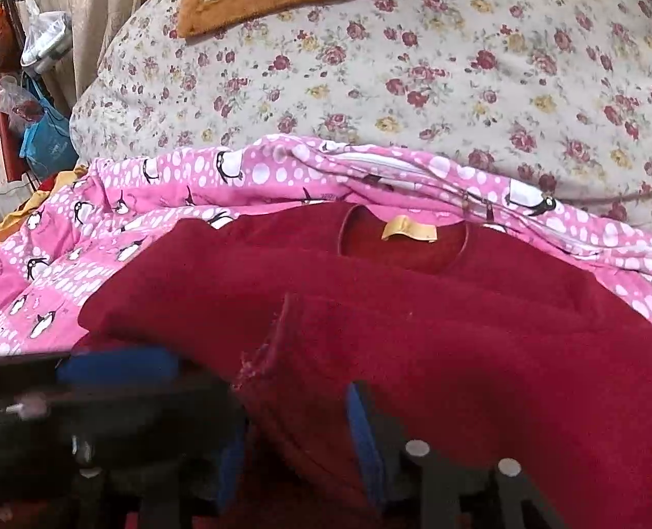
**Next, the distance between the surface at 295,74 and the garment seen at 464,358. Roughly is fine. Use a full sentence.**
A straight line from the surface at 295,74 to the garment seen at 464,358 would be 38 cm long.

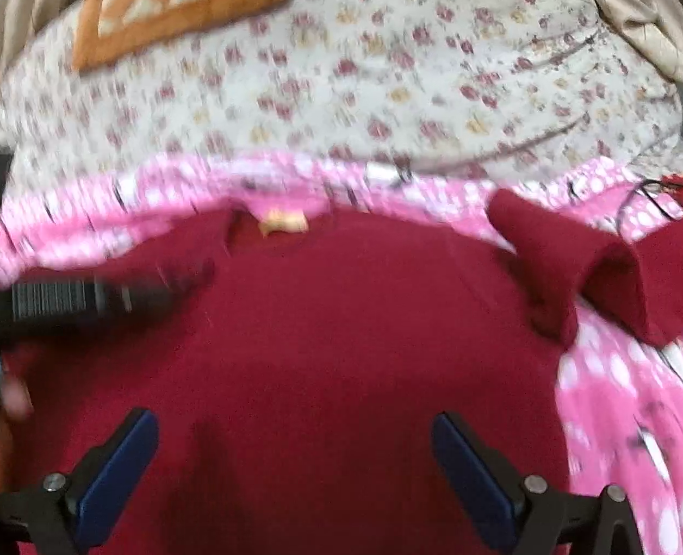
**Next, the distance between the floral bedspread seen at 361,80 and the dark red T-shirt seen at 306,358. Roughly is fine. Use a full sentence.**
A straight line from the floral bedspread seen at 361,80 to the dark red T-shirt seen at 306,358 would be 36 cm long.

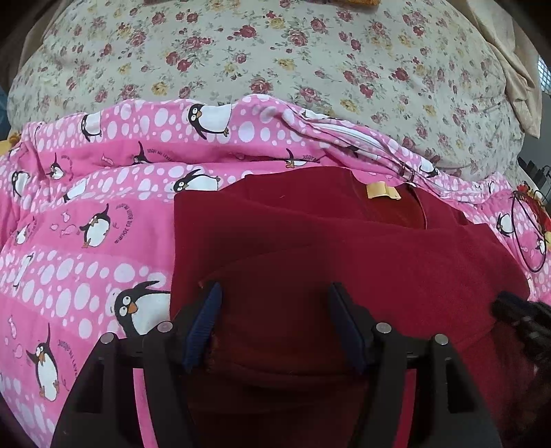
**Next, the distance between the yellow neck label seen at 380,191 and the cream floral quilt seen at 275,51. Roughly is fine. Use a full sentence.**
A straight line from the yellow neck label seen at 380,191 to the cream floral quilt seen at 275,51 would be 24 cm long.

